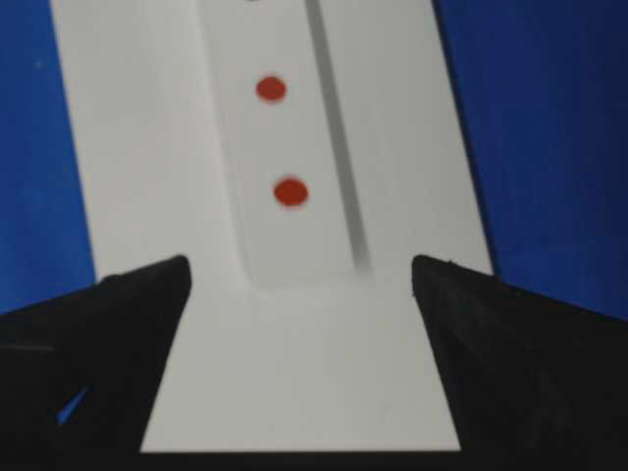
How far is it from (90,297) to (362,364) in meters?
0.26

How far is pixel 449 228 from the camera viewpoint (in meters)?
0.37

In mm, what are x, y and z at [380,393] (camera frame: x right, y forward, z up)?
(40, 355, -83)

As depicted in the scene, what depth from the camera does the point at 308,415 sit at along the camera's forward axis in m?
0.35

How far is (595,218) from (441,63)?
0.424 feet

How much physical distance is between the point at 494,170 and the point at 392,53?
3.58 inches

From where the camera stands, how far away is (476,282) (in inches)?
4.92

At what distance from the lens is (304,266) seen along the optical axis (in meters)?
0.35

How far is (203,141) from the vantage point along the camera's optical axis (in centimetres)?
36.0

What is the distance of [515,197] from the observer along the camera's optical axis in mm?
374

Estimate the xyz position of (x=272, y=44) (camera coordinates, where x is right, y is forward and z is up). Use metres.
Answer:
(-0.020, 0.354, 0.111)

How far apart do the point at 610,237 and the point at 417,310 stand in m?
0.12

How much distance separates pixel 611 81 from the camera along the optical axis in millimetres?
391

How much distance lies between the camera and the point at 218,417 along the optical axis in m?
0.35

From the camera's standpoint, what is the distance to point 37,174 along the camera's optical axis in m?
0.35

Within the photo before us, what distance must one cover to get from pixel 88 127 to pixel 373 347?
0.20m

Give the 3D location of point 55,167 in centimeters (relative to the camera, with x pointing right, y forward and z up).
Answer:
(-13.9, 35.1, 4.3)

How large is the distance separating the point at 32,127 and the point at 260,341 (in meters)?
0.17
